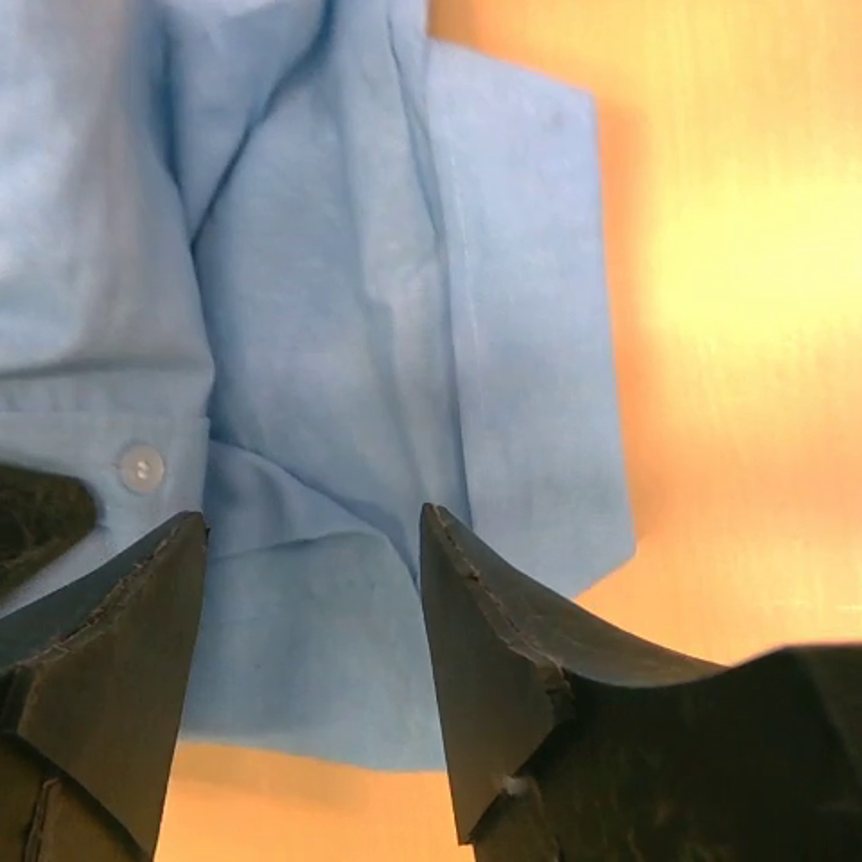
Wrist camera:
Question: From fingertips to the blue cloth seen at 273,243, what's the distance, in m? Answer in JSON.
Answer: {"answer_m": 0.090}

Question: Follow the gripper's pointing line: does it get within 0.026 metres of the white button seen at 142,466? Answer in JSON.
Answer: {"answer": false}

